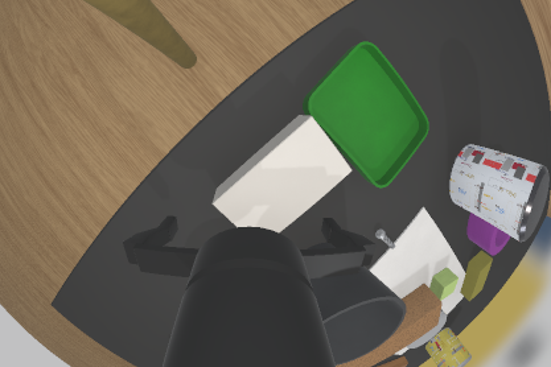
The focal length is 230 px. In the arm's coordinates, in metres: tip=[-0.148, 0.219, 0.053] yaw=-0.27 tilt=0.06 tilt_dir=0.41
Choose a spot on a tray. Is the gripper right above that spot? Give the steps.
Tray: at (369, 114)
Going straight down, the gripper lands at: (248, 213)
Offset right in the picture ≈ 0.096 m
Offset up in the picture ≈ 0.083 m
Picture right, in the arm's axes = (cos(yaw), sin(yaw)) = (cos(-0.27), sin(-0.27)) = (0.964, -0.267)
Picture up, in the arm's axes = (-sin(yaw), cos(yaw)) = (0.267, 0.964)
Move = offset right × picture right + offset up × picture up = 0.096 × (0.964, -0.267) + 0.083 × (0.267, 0.964) = (0.115, 0.054) m
Goal = tip + move = (-0.148, 0.219) + (0.115, 0.054) = (-0.033, 0.273) m
Length of the move = √(0.115² + 0.054²) = 0.127 m
Lined up (within 0.02 m)? 0.127 ≥ 0.02, so no
